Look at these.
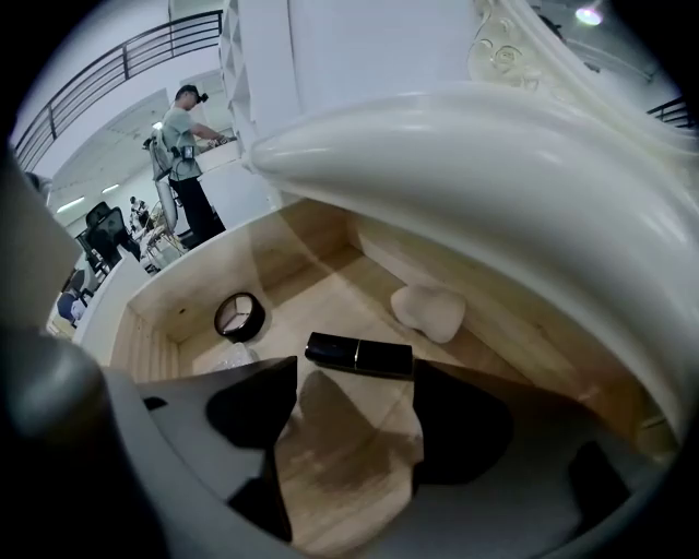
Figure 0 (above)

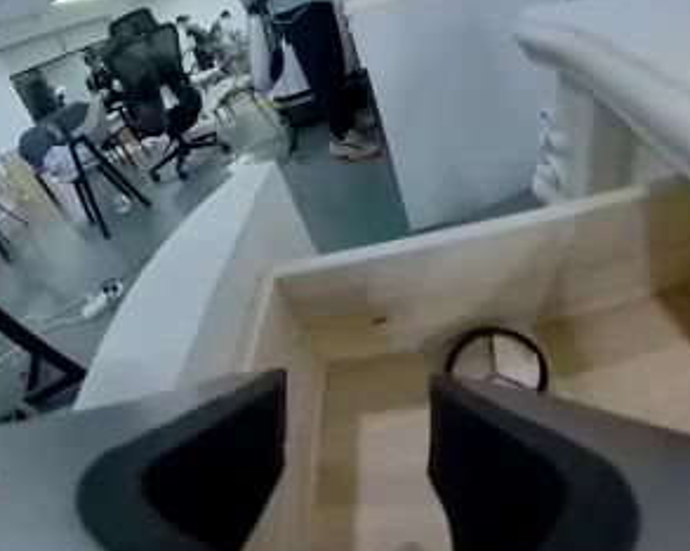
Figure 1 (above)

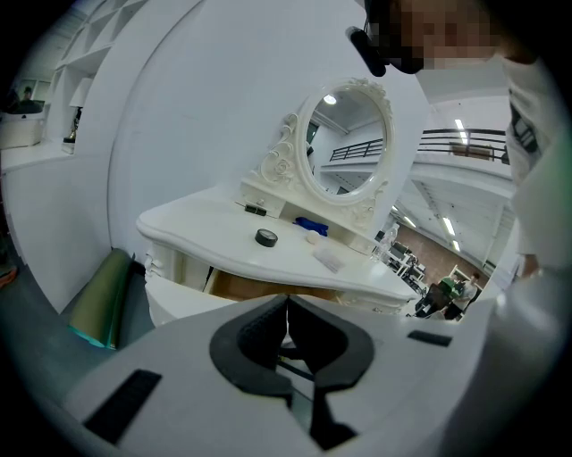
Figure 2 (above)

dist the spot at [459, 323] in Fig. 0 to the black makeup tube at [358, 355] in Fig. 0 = 0.075 m
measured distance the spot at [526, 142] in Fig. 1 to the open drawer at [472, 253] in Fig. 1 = 1.065 m
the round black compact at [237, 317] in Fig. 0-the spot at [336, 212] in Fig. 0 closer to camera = the round black compact at [237, 317] in Fig. 0
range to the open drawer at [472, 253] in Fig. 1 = 0.153 m
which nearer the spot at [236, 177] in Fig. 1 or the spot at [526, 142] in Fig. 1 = the spot at [236, 177] in Fig. 1
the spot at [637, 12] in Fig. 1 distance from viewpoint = 0.136 m
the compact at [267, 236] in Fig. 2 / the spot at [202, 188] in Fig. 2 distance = 0.482 m
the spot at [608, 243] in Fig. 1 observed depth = 0.146 m
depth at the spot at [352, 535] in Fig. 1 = 0.151 m
